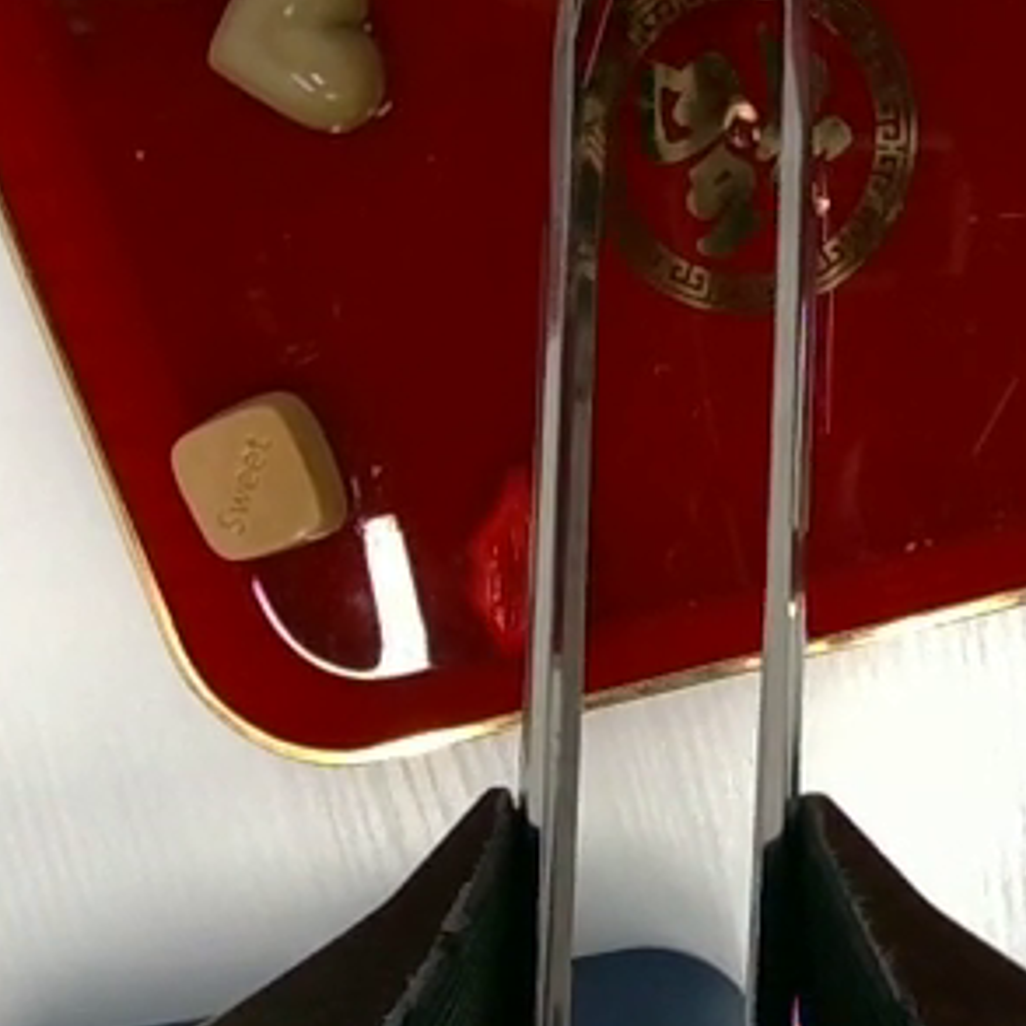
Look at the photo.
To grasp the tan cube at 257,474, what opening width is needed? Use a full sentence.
The breadth of the tan cube at 257,474 is about 2.7 centimeters.
